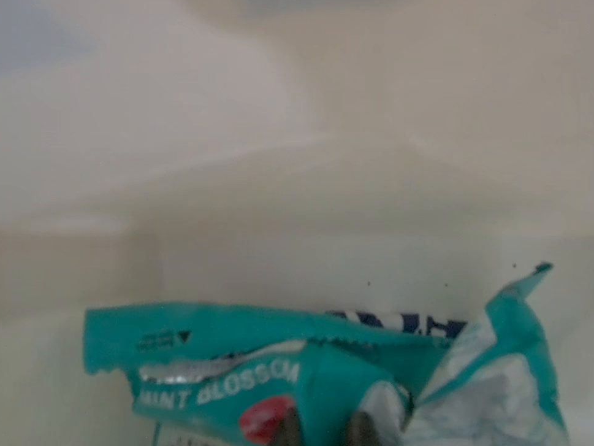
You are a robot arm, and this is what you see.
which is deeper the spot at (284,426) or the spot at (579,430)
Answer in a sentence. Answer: Comparing how far the spot at (284,426) and the spot at (579,430) are from the camera, the farther is the spot at (579,430).
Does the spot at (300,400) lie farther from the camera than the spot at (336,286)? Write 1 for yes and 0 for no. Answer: 0
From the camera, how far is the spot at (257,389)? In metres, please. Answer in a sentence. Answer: Along the camera's viewing axis, the spot at (257,389) is 0.107 meters out.
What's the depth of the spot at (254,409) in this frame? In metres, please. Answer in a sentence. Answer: The spot at (254,409) appears at a camera distance of 0.107 meters.
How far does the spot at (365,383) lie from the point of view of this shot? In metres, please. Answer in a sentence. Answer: The distance between the camera and the spot at (365,383) comes out to 0.098 meters.
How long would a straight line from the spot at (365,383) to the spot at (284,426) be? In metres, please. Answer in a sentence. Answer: A string stretched from the spot at (365,383) to the spot at (284,426) would measure 0.021 meters.
